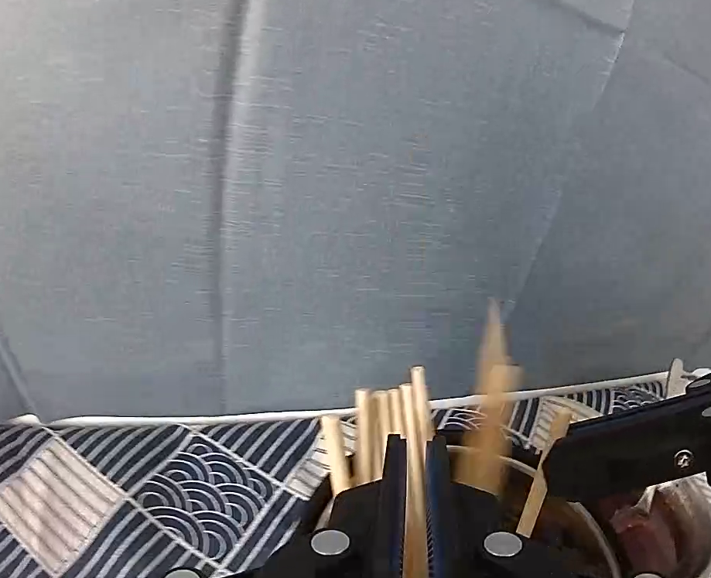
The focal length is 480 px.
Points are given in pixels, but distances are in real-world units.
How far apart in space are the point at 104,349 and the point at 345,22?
224mm

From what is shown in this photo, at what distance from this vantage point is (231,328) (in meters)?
0.280

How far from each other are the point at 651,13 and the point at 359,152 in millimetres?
200

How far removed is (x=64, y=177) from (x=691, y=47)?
0.376 m

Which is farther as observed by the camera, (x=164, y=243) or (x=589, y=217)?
(x=589, y=217)

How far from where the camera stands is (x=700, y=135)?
0.274m

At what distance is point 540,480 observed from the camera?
0.390 ft

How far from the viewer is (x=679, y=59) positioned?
23.3 centimetres

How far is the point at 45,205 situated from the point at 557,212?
0.298 m

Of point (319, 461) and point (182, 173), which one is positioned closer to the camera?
point (182, 173)

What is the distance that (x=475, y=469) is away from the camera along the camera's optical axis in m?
0.144

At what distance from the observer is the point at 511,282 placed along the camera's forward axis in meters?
0.313

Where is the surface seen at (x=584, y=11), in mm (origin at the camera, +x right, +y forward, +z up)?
(118, 206, 155)

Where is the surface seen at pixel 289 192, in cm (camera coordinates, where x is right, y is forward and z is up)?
(-3.4, 23.6, 4.9)

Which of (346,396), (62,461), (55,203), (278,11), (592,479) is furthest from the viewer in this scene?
(346,396)

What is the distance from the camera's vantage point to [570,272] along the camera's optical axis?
0.325 meters

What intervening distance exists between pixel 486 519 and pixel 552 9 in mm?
241

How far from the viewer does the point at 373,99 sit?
0.216 meters

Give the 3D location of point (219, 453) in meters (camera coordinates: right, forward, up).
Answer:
(-0.095, 0.302, -0.109)

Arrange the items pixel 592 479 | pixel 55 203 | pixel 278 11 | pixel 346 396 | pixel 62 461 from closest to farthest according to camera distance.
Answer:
pixel 592 479 → pixel 278 11 → pixel 55 203 → pixel 62 461 → pixel 346 396

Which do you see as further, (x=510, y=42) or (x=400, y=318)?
(x=400, y=318)

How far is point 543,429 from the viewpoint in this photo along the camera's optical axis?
0.380 m

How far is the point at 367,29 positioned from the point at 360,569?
0.679 ft
